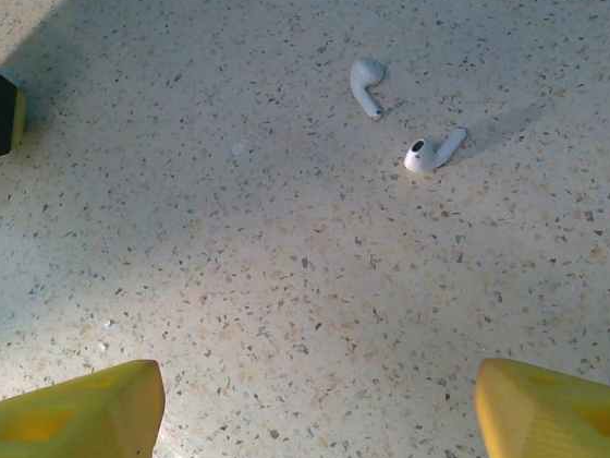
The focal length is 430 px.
The depth of the bench near (x=234, y=285) is 0.204 m.
The spot at (x=423, y=401) sits 0.171 m from the camera.
The spot at (x=581, y=40) and the spot at (x=167, y=56) differ in depth, and the closer of them is the spot at (x=581, y=40).
Between the bench near (x=234, y=285) and the earbuds near (x=367, y=83), the distance is 0.119 m.
A string stretched from the spot at (x=581, y=40) to the spot at (x=151, y=167) would measure 0.226 m.
